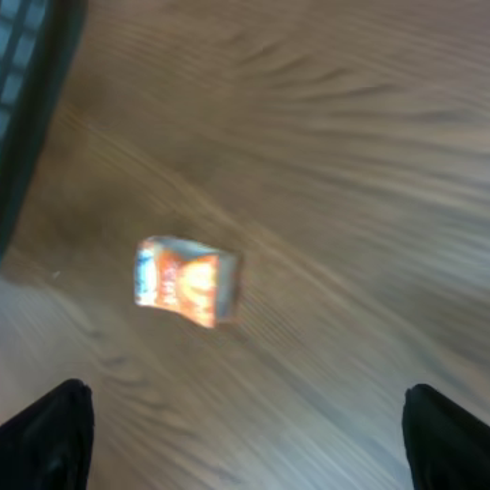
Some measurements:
the packet at x=185, y=271 horizontal side vs hand	left
the packet at x=185, y=271 offset from the gripper tips along pointing direction	20 centimeters
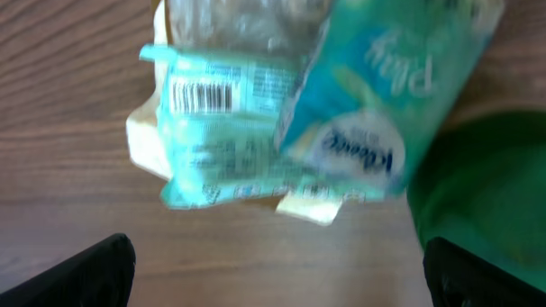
the green packet at x=227, y=87 horizontal side vs hand	left
the green packet at x=227, y=87 offset from the gripper tips along pointing direction	5 centimeters
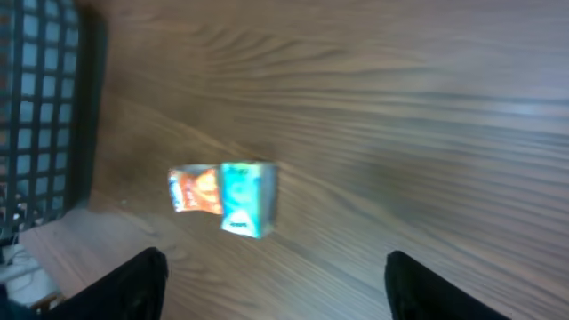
the green packet at x=247, y=183 horizontal side vs hand	left
the green packet at x=247, y=183 offset from the gripper tips along pointing direction	17 centimeters
